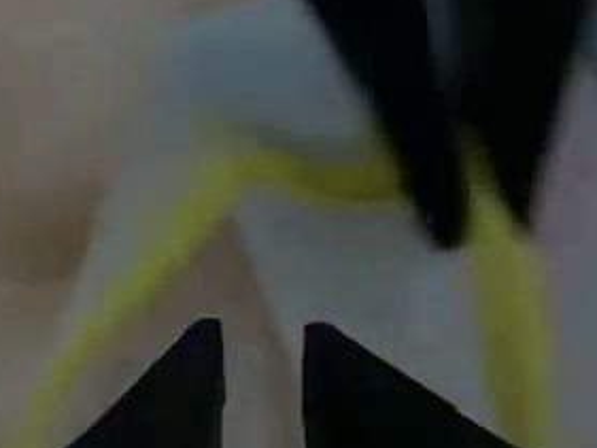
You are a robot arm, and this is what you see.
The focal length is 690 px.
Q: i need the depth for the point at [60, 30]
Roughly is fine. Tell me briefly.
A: The z-distance from the camera to the point at [60, 30] is 20 centimetres.
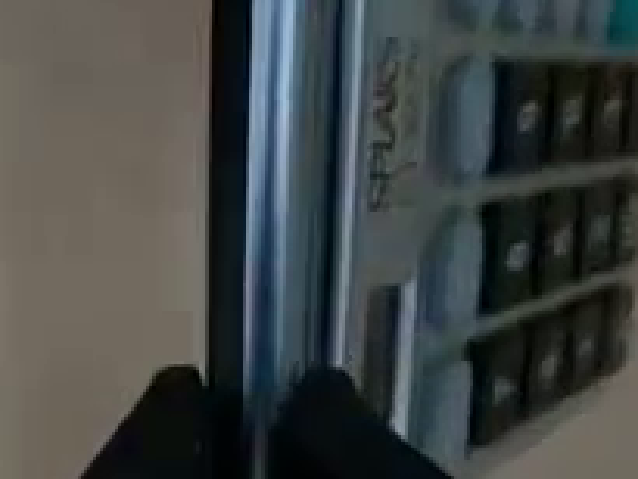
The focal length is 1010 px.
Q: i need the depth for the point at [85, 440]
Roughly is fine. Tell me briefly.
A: The z-distance from the camera to the point at [85, 440] is 26 centimetres.
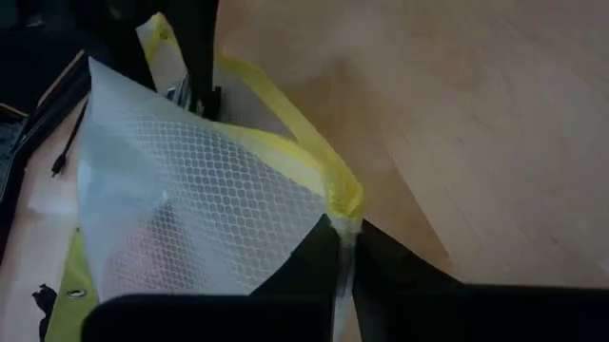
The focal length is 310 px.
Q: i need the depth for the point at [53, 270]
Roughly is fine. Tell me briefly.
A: The z-distance from the camera to the point at [53, 270] is 36 centimetres.
